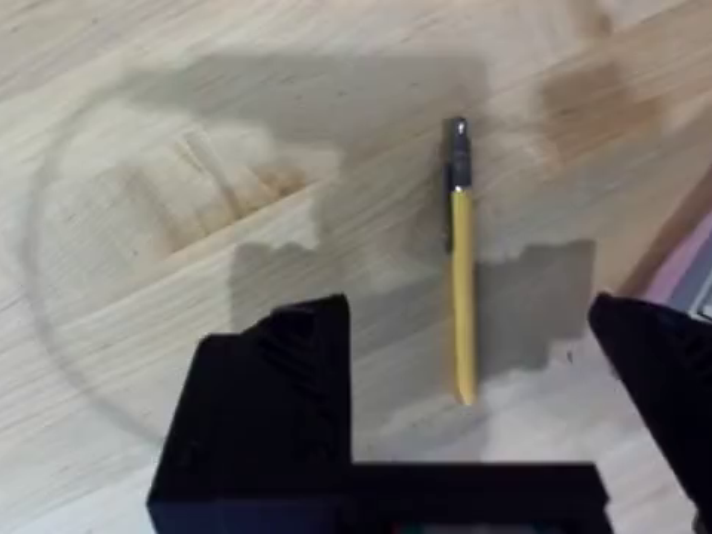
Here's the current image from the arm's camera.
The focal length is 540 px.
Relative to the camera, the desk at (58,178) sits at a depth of 0.24 m.
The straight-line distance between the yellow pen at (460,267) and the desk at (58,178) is 0.19 m.
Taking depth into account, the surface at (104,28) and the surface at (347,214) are 0.13 m apart.
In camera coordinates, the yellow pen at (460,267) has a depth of 0.27 m.
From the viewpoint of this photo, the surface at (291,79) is 0.25 m away.
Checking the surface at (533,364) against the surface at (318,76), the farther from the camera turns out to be the surface at (533,364).
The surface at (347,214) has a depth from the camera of 0.26 m.
